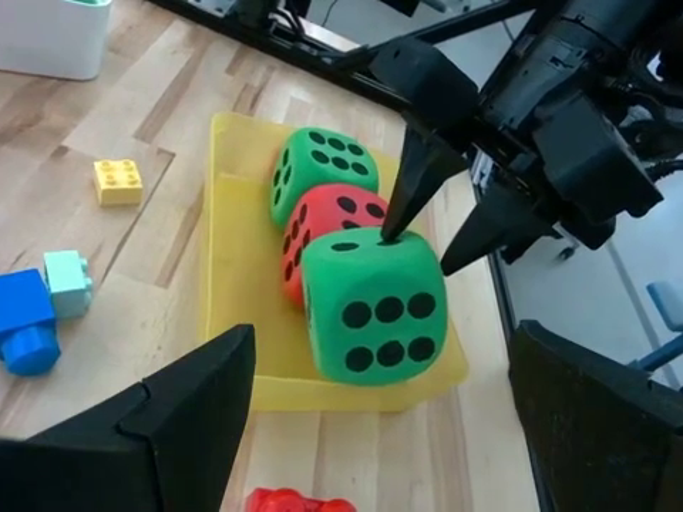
> How far does the arm still need to advance before the fingertips are even with the dice?
A) 11.2 inches B) 21.9 inches C) 5.8 inches
C) 5.8 inches
